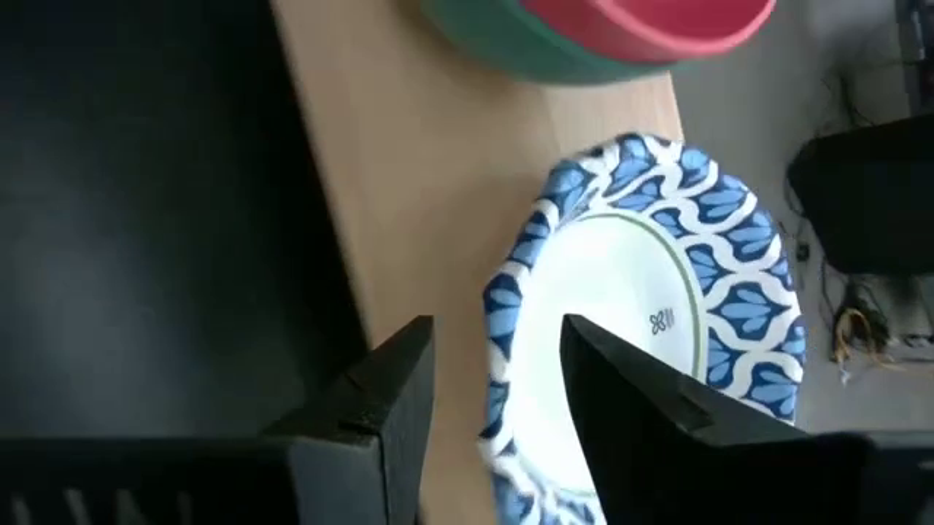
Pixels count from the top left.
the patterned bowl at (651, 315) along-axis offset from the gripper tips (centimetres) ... 10.1
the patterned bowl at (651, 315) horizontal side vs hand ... right
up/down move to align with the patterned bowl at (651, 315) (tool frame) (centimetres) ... 4.5 down
